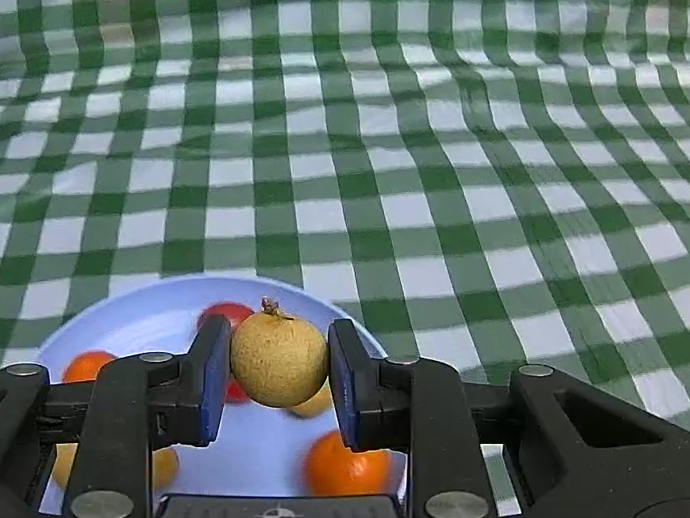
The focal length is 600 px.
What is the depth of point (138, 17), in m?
0.592
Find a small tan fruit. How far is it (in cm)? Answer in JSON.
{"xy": [278, 354], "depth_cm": 12.4}
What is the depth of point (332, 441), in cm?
25.0
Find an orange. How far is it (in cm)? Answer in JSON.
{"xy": [336, 470], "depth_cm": 23.9}
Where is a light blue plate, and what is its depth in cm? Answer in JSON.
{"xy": [256, 455], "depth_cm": 27.5}
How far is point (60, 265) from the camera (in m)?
0.393
